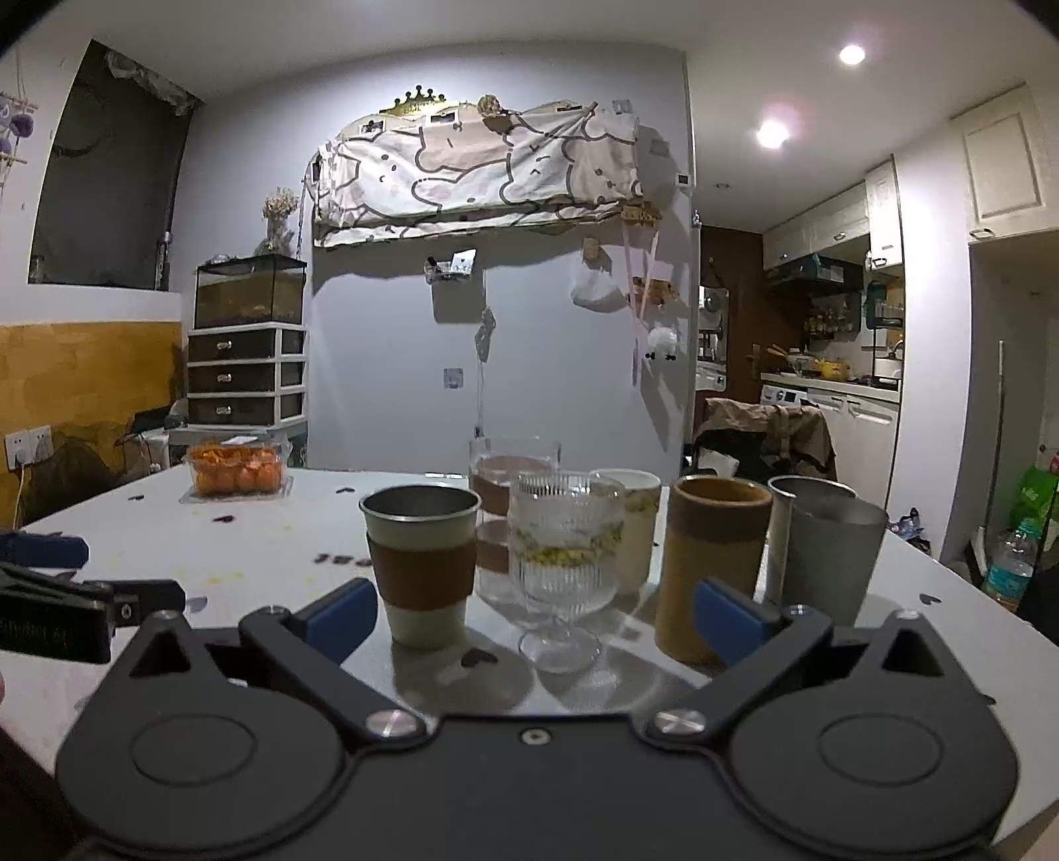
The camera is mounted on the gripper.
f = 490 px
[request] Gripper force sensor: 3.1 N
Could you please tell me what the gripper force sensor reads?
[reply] It reads 3.1 N.
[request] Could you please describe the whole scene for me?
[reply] A dark gripper with blue pads reaches toward a group of cups and glasses on a white table, with a clear container of orange items further back. Behind the table are a pale wall with a patterned cloth hung across it and a drawer unit with a glass tank on top. A kitchen area with white cabinets is visible on the right.
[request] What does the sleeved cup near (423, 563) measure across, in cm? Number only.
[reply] 7.0
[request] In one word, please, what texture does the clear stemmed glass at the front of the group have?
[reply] Ribbed
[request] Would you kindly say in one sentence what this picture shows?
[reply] The picture shows a robot gripper in front of several cups and glasses on a white table in a home, with a kitchen in the background.
